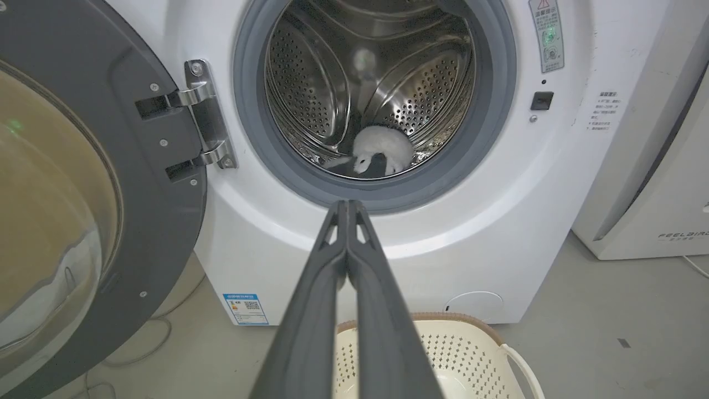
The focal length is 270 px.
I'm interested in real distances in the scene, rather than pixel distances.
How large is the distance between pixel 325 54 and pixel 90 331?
25.81 inches

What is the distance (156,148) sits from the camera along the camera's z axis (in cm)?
28.8

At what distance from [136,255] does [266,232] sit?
0.167 m

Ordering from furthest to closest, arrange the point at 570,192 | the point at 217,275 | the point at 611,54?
1. the point at 217,275
2. the point at 570,192
3. the point at 611,54

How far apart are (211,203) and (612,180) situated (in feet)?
2.869

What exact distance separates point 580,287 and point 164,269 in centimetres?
86.4

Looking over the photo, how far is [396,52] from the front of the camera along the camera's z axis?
2.117 ft

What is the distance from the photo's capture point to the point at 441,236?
0.437m

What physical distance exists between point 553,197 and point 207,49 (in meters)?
0.487

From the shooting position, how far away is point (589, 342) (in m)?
0.529

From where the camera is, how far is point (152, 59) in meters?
0.265

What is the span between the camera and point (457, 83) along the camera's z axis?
2.227 feet

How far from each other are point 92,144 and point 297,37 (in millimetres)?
522

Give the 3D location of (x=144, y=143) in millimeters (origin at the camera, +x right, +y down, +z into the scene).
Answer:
(-215, -52, 278)

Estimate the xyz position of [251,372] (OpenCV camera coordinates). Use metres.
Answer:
(-0.192, 0.352, 0.521)

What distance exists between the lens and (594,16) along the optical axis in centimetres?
25.5

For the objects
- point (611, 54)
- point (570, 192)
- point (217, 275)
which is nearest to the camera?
point (611, 54)

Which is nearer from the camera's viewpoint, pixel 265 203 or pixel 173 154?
pixel 173 154

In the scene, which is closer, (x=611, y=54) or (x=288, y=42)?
(x=611, y=54)

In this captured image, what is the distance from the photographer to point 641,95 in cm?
53.4

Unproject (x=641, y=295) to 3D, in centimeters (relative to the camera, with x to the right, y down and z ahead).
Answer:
(69.7, 24.4, 60.0)

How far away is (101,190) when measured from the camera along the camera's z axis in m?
0.255

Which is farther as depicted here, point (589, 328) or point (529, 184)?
point (589, 328)
